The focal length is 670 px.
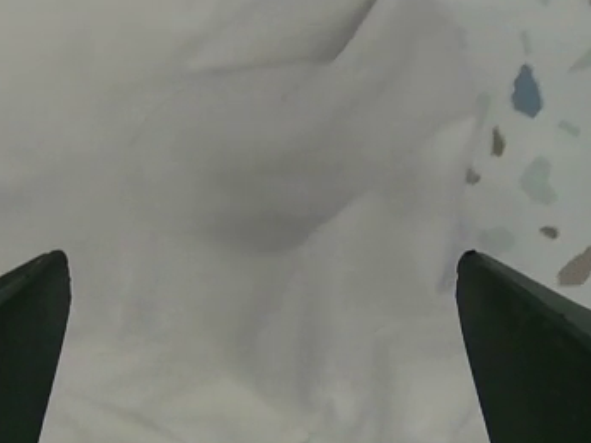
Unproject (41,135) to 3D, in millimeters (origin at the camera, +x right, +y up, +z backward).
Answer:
(-102, 35, -264)

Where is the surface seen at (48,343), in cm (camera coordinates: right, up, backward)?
(-5.0, -2.4, -13.4)

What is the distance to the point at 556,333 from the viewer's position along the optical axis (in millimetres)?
101

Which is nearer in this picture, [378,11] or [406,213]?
[378,11]

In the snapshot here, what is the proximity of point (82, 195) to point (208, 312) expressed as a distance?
0.240ft

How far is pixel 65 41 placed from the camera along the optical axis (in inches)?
10.04

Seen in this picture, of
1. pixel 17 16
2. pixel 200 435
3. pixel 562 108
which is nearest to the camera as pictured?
pixel 17 16

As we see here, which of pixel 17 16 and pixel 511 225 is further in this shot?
pixel 511 225

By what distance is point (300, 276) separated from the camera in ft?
0.951

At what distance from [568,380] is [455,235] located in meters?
0.196

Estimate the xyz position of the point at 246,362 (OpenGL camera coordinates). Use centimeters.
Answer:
(-2.2, -6.2, -29.9)

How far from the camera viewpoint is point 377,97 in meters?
0.271

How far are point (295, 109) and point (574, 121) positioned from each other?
117mm

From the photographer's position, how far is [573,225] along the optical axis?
0.294m

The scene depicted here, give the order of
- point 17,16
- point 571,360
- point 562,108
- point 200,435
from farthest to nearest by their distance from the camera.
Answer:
point 200,435, point 562,108, point 17,16, point 571,360

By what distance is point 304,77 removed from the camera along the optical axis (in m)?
0.267

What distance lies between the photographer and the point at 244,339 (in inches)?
11.65

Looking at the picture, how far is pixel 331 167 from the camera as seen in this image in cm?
27.8

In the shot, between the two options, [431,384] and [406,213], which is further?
[431,384]

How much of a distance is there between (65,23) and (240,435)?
7.63 inches

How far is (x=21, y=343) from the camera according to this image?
0.119 m

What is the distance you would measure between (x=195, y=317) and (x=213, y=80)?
0.102m

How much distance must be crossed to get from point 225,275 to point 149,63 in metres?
0.093
